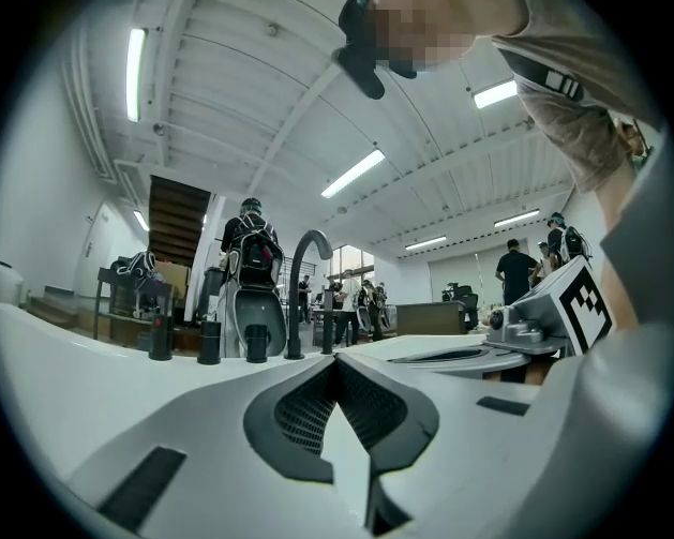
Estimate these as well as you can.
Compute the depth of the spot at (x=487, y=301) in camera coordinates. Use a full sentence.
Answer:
In this image, the depth of the spot at (x=487, y=301) is roughly 3.89 metres.
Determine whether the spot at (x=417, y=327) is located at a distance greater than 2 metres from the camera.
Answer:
nope
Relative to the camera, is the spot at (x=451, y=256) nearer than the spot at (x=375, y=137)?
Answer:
nope
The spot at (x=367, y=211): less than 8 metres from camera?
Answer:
yep
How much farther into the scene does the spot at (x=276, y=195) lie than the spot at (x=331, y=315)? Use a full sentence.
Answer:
Along the viewing axis, the spot at (x=276, y=195) lies beyond the spot at (x=331, y=315) by 2.53 metres.
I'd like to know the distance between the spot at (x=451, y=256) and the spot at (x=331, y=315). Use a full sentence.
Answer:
The spot at (x=331, y=315) lies at a distance from the spot at (x=451, y=256) of about 5.84 metres.
